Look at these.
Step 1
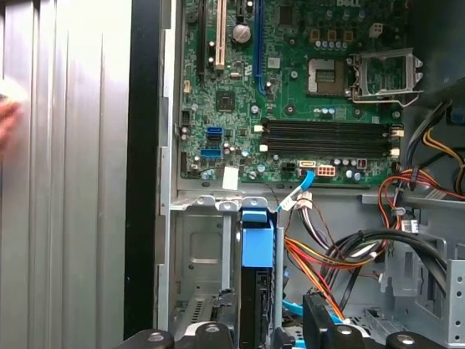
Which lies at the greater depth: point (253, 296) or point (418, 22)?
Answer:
point (418, 22)
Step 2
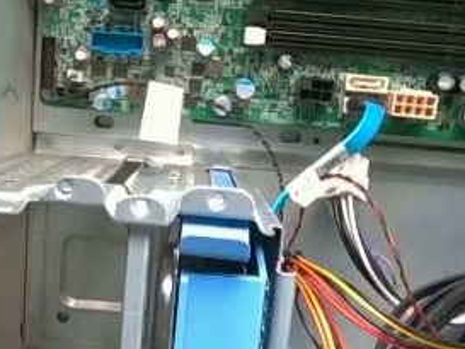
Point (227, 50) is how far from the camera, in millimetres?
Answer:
295
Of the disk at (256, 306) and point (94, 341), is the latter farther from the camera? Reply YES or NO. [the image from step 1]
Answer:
YES
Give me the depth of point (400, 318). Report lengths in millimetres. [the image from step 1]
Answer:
347
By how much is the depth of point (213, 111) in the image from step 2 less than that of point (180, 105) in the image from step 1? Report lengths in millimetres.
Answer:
68
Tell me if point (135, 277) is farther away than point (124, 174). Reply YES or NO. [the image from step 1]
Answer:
NO
